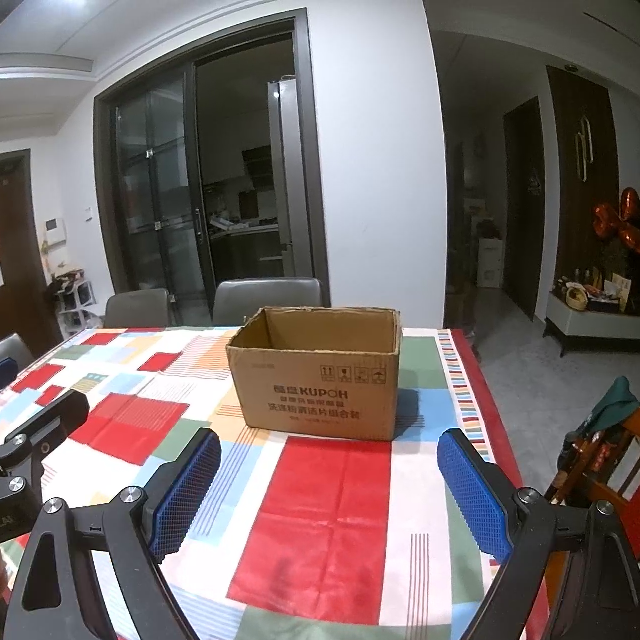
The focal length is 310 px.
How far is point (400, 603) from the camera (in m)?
0.218
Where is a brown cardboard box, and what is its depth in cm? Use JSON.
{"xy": [318, 372], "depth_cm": 39.4}
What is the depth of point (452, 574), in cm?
23.7
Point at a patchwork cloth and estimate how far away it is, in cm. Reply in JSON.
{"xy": [315, 541], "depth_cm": 29.8}
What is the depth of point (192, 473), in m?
0.090
